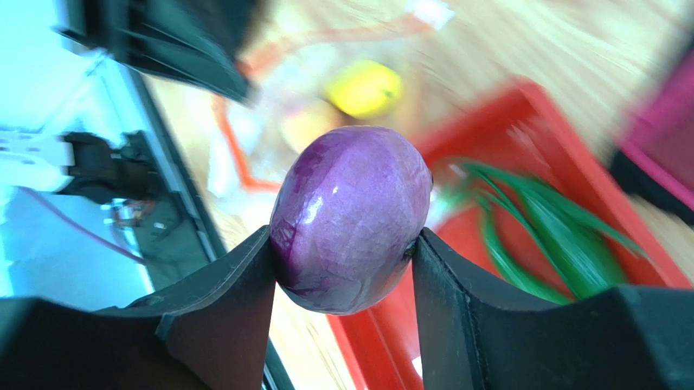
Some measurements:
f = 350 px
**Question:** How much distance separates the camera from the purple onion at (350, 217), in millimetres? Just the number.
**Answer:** 116

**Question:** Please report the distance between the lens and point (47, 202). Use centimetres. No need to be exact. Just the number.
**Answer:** 70

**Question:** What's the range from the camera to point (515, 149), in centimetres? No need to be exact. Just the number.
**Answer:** 39

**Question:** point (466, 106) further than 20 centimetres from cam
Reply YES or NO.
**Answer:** YES.

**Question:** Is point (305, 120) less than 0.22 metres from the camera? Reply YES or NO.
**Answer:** NO.

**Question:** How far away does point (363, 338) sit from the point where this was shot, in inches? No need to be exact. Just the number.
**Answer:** 15

